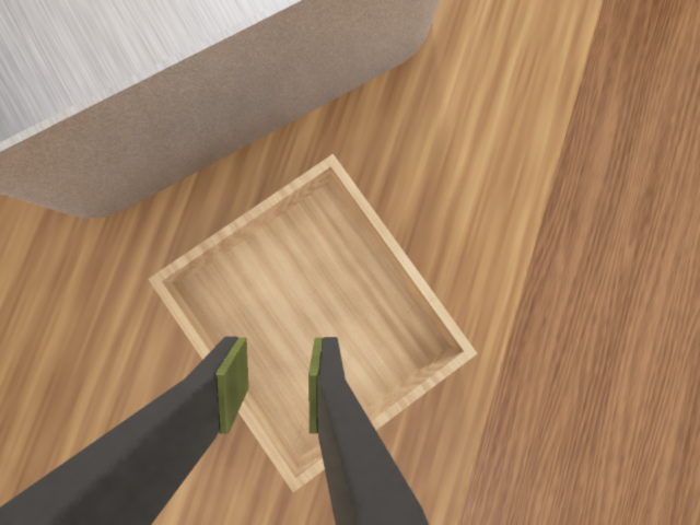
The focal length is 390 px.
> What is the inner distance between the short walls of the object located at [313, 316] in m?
0.103 meters.
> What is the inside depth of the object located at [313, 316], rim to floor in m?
0.022 meters.
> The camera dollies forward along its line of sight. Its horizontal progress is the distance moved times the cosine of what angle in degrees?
84 deg.
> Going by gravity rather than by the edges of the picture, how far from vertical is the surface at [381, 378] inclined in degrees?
90 deg.
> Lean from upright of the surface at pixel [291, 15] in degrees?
0 deg.
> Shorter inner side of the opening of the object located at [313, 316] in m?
0.091 meters.
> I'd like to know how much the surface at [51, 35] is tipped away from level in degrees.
0 deg.
